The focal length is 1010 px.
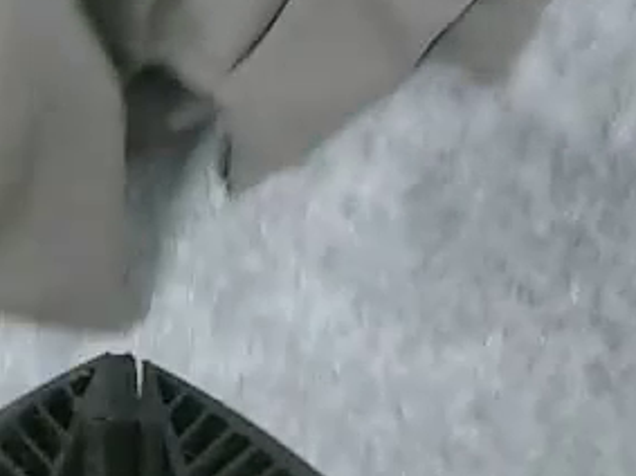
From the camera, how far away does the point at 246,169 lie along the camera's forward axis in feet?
0.755

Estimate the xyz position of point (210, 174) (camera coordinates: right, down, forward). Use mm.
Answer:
(-25, -15, 238)

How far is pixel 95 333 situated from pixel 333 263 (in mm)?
60

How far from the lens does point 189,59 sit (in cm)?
19.8

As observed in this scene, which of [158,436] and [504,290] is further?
[504,290]

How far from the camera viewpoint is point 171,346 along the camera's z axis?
24.1 cm

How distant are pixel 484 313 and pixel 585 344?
0.088 ft

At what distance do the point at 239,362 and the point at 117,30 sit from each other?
0.093 meters

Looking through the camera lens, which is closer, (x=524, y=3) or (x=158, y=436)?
(x=158, y=436)

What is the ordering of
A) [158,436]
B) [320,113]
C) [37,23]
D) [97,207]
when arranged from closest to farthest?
[158,436] < [37,23] < [97,207] < [320,113]

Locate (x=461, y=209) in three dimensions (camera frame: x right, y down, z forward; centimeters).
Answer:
(3.4, -0.7, 25.0)

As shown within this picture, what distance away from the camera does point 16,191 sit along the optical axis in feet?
0.622

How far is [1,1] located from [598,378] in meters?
0.172

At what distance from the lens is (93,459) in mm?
117

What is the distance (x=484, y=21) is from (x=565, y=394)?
0.094 m

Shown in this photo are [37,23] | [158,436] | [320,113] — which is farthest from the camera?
[320,113]

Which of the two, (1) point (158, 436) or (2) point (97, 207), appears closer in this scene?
(1) point (158, 436)

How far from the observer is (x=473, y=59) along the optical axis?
0.246 m

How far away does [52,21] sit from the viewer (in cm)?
17.0

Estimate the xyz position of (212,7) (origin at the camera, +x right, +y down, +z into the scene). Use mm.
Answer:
(-21, -45, 197)

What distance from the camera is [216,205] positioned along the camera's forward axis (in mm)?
239

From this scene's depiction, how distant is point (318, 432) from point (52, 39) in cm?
12.3

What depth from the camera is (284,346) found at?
0.807 ft
